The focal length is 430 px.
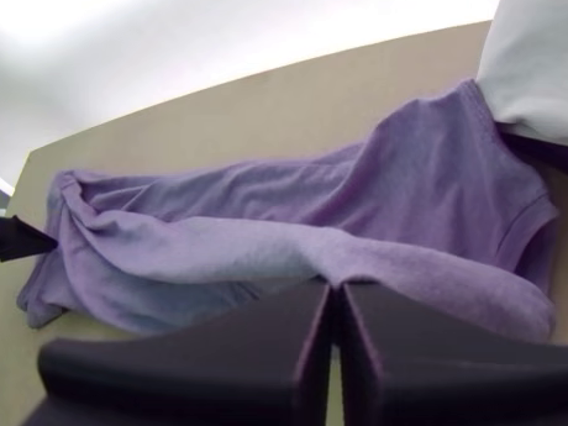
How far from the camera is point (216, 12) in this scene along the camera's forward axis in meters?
0.468

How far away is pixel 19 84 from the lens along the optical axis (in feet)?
2.105

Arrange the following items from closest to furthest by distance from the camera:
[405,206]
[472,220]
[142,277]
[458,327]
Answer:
1. [458,327]
2. [472,220]
3. [405,206]
4. [142,277]

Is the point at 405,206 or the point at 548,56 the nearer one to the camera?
the point at 548,56

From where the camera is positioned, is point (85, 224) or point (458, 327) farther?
point (85, 224)

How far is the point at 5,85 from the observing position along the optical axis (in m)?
0.651

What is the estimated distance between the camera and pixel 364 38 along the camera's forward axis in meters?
0.465

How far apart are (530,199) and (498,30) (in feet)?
0.351

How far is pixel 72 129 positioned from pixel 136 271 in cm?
52.2

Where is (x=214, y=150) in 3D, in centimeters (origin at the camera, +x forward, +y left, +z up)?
(45.1, 7.6, 6.7)

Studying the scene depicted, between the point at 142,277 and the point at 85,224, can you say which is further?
the point at 85,224

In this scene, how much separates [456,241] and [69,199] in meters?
0.486

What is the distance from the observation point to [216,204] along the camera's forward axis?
39.0 cm

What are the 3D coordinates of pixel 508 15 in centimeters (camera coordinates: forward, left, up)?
(21.0, -13.4, 11.9)

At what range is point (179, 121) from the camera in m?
0.512

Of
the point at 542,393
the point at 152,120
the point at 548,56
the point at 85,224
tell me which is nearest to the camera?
the point at 542,393

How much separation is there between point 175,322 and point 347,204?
174 mm

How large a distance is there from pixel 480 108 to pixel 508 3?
71 millimetres

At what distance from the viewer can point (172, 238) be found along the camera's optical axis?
1.180 ft

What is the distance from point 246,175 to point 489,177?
8.31 inches

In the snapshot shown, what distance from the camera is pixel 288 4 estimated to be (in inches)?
17.40

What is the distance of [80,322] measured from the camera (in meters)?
0.436

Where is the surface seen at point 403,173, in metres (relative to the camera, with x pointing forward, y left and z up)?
(0.281, -0.081, 0.027)
